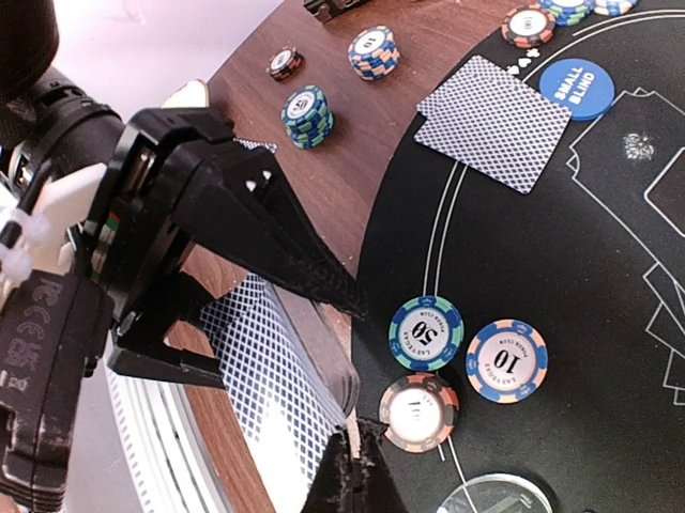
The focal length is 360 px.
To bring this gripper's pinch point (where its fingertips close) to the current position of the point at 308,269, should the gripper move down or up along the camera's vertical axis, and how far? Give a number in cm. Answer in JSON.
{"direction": "up", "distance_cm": 4.9}

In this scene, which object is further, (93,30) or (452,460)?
(93,30)

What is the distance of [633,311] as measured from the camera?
13.5 cm

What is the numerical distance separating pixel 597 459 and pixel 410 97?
255 millimetres

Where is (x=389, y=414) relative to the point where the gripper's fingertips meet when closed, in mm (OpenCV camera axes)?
(20, 28, 81)

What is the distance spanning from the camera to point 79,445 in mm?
385

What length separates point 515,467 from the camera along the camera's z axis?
143mm

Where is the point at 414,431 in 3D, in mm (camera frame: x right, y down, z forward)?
(33, 88, 163)

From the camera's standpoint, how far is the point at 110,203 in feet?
0.318

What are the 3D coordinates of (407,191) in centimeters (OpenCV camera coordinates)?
(3.7, -3.8, 22.2)

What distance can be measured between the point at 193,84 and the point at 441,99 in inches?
13.51

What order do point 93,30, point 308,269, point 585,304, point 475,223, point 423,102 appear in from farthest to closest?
1. point 93,30
2. point 423,102
3. point 475,223
4. point 585,304
5. point 308,269

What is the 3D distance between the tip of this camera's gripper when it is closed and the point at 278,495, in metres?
0.035

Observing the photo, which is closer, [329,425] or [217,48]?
[329,425]

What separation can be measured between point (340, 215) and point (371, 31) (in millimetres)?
161

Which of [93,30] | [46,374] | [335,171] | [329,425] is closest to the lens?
[46,374]

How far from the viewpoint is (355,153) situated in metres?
0.258

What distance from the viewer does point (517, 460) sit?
0.144 meters

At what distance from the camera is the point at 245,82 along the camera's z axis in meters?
0.385

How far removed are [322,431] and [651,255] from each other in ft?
0.556

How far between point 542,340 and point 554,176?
0.294 ft

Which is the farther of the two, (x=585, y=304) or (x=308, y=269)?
(x=585, y=304)

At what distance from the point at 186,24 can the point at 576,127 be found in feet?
1.672

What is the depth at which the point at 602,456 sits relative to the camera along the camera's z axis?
12.2cm

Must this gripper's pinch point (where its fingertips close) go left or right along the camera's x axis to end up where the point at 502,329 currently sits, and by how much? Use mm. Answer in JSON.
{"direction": "right", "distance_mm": 72}

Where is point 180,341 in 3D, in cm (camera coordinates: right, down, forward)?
(-15.5, 8.2, 30.7)

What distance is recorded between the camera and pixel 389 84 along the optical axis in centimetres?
26.2
